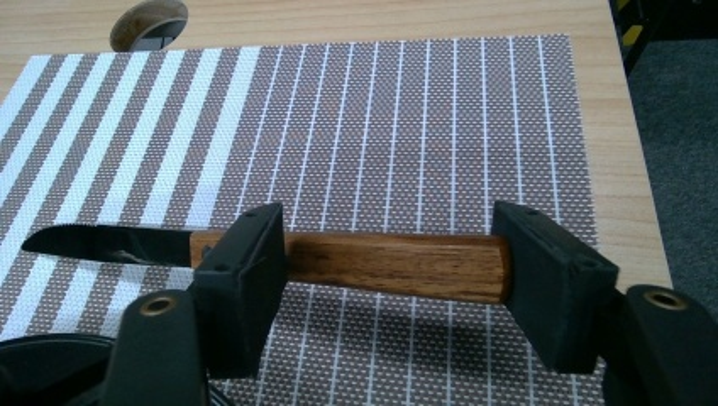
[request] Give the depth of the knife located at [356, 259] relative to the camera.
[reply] I'd estimate 93 mm.
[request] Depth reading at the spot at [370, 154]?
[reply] The camera is 160 mm from the spot at [370, 154].
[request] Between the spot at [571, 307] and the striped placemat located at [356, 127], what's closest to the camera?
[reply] The spot at [571, 307] sits closer.
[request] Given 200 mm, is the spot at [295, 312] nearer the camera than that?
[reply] Yes
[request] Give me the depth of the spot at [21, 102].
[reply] It's roughly 209 mm from the lens.
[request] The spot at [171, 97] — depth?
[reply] I'd estimate 192 mm.
